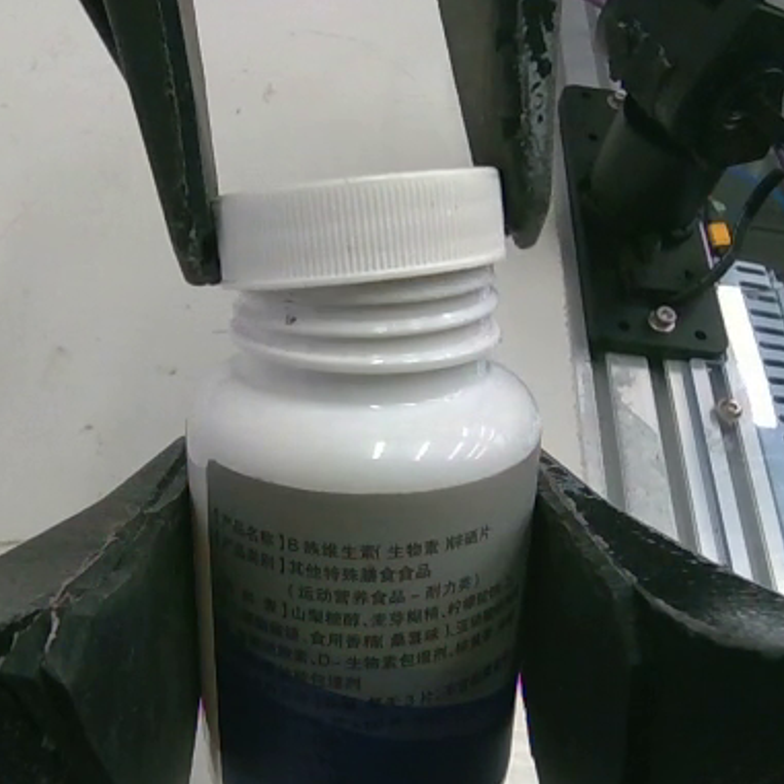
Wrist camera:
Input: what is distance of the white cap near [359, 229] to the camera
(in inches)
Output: Approximately 3.6 in.
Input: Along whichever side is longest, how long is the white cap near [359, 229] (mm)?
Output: Best guess, 35 mm.
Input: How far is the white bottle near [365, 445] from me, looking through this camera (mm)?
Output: 94 mm from the camera.
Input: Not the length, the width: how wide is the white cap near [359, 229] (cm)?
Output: It's about 1.2 cm across.
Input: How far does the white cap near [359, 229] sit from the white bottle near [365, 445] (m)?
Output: It comes to 0.025 m.
